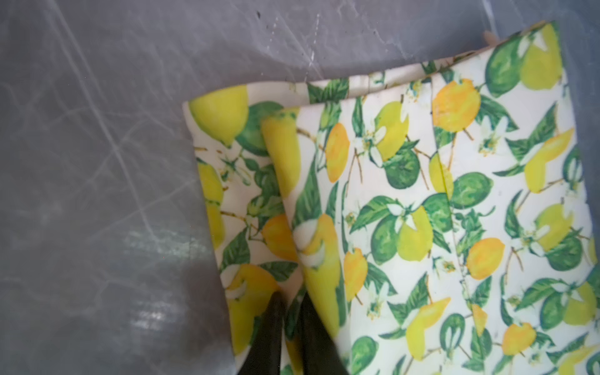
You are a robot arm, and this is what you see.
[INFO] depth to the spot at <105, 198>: 8.0 centimetres.
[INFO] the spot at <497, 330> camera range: 12.7 centimetres.
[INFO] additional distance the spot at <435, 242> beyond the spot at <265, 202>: 2.4 centimetres.
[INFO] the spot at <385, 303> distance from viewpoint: 10.8 centimetres.
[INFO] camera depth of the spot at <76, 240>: 7.8 centimetres.
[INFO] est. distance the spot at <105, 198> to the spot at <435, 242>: 15.4 centimetres.
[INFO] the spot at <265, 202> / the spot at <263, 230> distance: 1.1 centimetres.
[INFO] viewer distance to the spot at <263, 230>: 9.0 centimetres.
